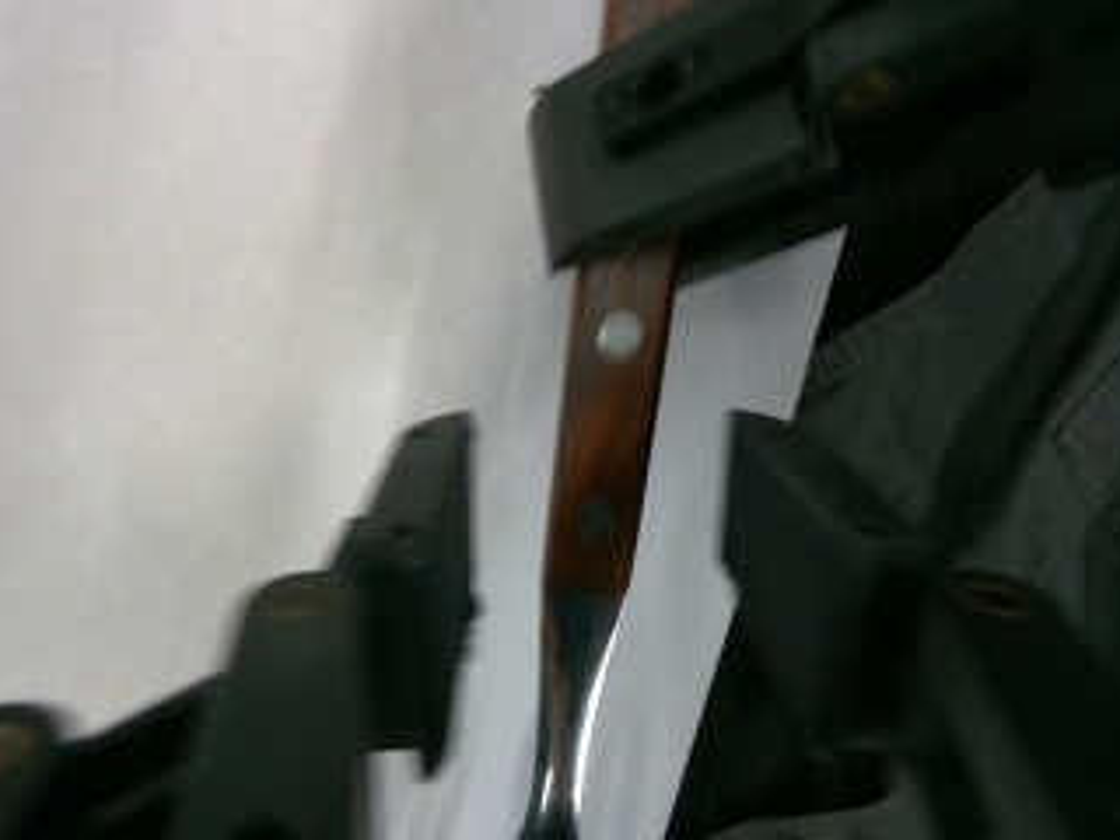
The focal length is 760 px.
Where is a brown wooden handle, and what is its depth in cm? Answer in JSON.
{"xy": [624, 288], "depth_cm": 9.0}
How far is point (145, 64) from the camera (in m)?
0.13
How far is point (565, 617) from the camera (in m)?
0.09
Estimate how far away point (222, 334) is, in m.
0.14
